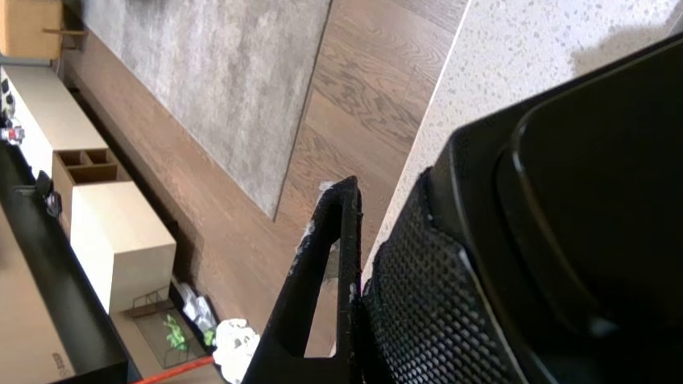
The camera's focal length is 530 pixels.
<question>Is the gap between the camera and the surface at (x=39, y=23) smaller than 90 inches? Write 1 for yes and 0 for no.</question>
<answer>0</answer>
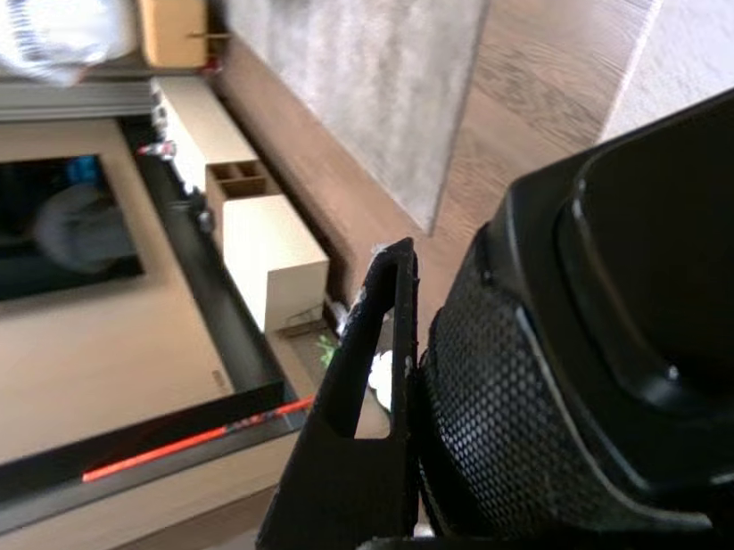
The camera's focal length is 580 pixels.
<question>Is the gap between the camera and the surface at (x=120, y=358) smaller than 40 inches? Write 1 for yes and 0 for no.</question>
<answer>0</answer>
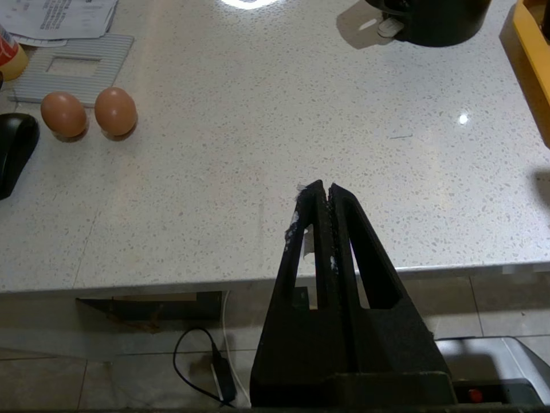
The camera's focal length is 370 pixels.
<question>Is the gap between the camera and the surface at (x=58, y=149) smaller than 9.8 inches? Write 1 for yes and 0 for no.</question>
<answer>0</answer>
